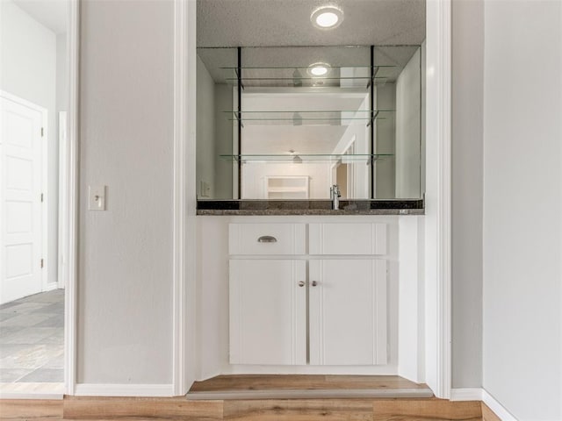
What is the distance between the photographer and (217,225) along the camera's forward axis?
1698 mm

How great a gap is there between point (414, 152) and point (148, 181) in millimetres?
1550

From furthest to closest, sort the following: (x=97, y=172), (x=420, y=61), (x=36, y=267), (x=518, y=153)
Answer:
(x=36, y=267), (x=420, y=61), (x=97, y=172), (x=518, y=153)

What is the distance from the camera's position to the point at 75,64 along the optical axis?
1.52 metres

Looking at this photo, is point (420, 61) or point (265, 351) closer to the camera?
point (265, 351)

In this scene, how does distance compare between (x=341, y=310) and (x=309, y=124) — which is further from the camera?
(x=309, y=124)

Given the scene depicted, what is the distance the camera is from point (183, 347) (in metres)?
1.52

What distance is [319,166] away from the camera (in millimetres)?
2137

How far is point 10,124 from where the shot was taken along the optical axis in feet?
10.4

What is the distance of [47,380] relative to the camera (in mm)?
1634

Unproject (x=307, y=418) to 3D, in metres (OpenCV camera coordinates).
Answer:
(0.12, 0.95, 1.49)

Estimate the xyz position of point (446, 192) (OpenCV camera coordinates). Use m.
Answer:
(0.75, -0.08, 1.49)

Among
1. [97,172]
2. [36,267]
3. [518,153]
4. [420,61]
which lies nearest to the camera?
[518,153]

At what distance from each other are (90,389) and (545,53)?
7.64ft

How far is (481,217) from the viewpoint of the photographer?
152 cm

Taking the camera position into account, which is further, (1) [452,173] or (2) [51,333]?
(2) [51,333]

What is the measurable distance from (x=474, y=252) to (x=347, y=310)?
0.66 meters

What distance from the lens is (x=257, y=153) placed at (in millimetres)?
2184

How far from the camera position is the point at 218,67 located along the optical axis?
2.21 metres

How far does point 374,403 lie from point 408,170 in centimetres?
131

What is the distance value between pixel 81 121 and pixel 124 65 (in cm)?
33

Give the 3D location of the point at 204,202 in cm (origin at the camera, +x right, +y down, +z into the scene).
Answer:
(-39, -4, 169)

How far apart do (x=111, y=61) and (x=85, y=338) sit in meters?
1.30
